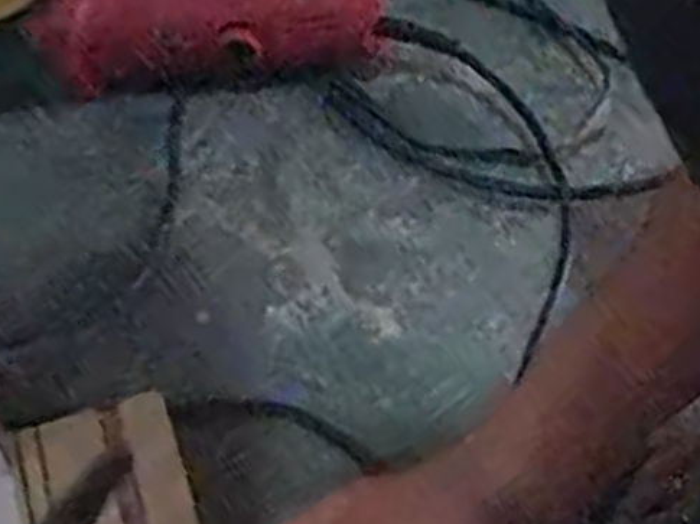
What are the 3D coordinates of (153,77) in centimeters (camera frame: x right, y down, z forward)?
(-11.6, -10.9, 66.1)

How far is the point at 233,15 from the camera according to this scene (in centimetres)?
66.7

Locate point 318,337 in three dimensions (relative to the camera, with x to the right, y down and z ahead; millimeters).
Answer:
(-17, 40, 590)

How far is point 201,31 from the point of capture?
2.166 feet

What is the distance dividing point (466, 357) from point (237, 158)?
0.192 meters

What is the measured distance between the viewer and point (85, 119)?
663 mm

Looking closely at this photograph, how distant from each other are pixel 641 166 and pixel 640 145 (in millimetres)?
13

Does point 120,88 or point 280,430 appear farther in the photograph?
point 120,88

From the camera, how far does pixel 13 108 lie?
644 millimetres

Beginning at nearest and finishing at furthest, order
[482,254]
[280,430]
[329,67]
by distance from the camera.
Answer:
1. [280,430]
2. [482,254]
3. [329,67]

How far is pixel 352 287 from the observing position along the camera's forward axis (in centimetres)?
60.9

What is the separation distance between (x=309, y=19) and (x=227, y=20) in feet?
0.204

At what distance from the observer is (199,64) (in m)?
0.675

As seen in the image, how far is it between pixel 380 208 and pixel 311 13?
0.480ft

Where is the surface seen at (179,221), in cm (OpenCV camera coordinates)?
(-9.6, -2.3, 63.4)

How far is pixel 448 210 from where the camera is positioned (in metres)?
0.640

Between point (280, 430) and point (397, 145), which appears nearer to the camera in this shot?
point (280, 430)

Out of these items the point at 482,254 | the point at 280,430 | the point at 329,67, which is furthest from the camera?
the point at 329,67

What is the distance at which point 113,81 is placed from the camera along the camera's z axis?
65.4 centimetres

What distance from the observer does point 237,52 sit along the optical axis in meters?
0.681

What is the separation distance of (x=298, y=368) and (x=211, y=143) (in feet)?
0.547

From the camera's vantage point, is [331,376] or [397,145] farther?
[397,145]

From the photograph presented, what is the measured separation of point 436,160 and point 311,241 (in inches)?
3.81
